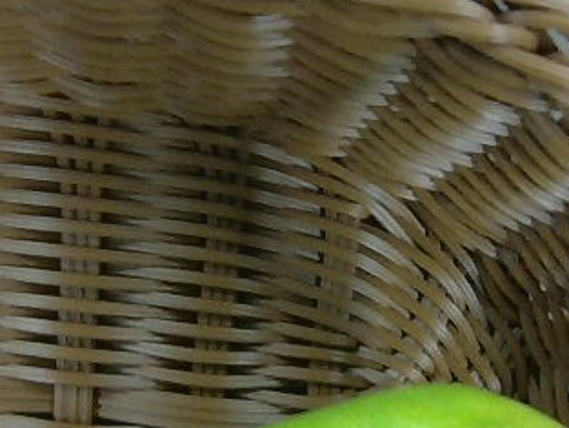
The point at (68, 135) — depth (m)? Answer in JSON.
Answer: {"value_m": 0.200}
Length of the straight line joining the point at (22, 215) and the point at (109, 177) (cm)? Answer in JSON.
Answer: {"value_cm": 2.1}
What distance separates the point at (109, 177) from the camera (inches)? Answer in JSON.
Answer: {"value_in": 7.8}
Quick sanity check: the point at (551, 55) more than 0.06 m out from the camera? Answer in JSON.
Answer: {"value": true}
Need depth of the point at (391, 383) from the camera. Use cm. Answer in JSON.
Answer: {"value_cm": 20.7}
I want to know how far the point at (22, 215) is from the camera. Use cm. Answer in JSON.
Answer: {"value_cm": 19.8}
